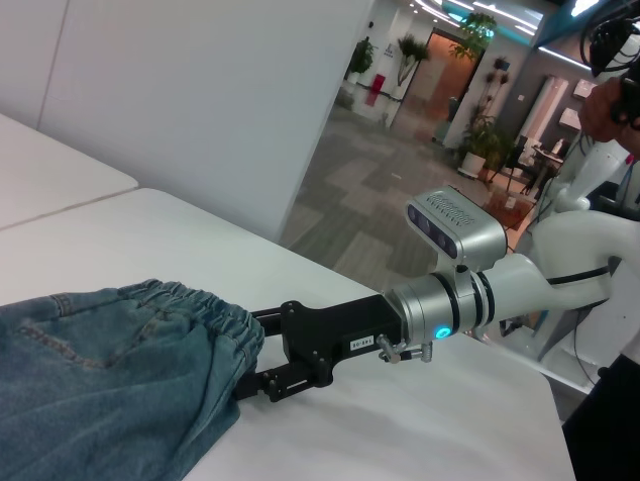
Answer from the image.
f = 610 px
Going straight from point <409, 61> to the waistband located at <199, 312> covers 468.8 cm.
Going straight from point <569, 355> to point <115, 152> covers 169.5 cm.
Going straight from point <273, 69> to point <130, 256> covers 30.7 cm.
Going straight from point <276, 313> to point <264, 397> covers 6.8 cm.
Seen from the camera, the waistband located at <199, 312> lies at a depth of 49.8 cm.
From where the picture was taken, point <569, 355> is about 204.0 cm away.
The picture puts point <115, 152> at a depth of 85.0 cm.
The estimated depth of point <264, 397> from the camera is 49.2 cm.
